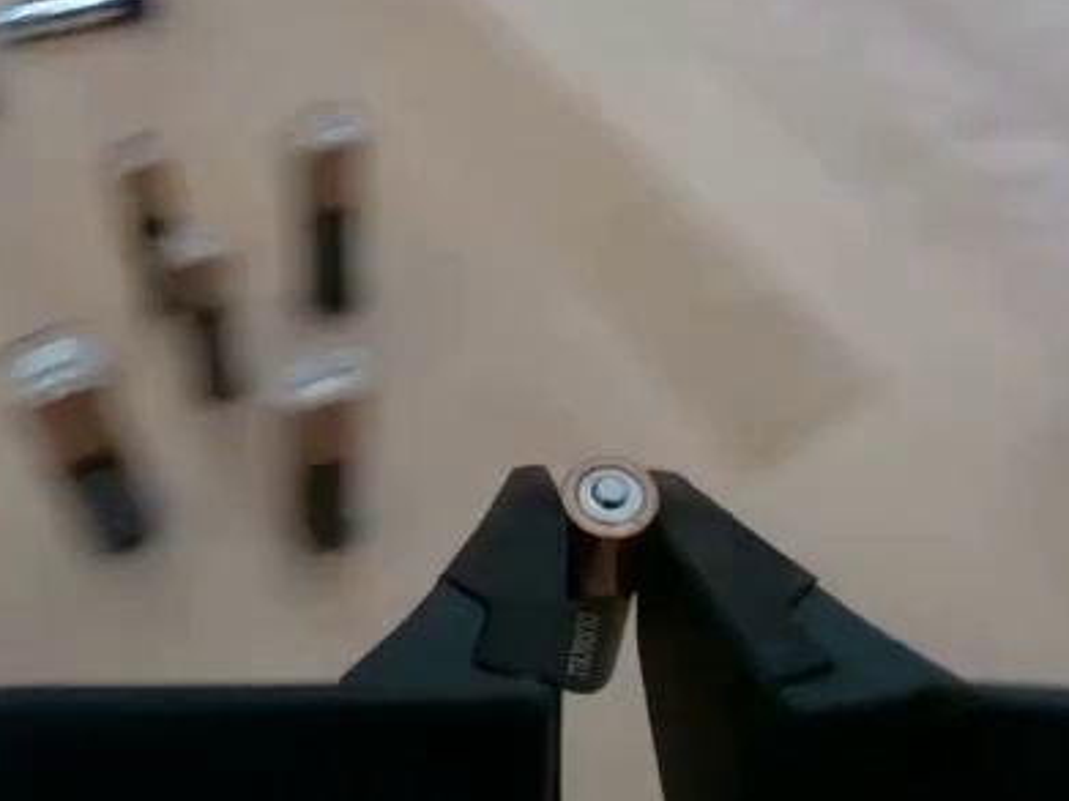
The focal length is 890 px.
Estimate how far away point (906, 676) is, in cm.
6.0
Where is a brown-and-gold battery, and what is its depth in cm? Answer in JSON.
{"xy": [56, 359], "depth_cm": 12.6}
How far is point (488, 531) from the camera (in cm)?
8.6
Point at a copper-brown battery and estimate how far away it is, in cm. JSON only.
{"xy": [329, 375], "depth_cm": 13.1}
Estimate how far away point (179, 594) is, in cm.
15.7
